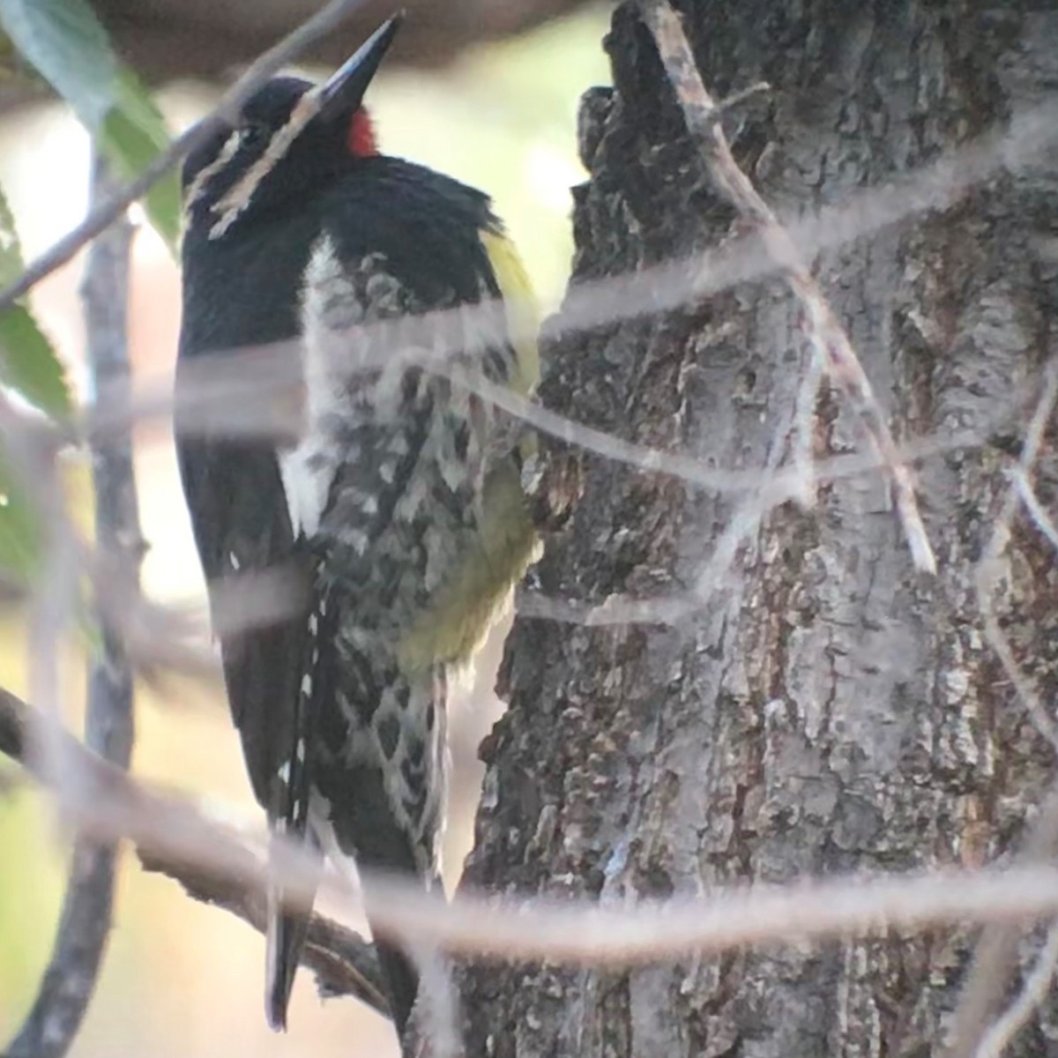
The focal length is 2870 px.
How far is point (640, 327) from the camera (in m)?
0.464
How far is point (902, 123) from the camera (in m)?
0.445
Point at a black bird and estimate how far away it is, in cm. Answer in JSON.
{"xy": [353, 470], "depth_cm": 53.4}
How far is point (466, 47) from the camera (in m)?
0.590
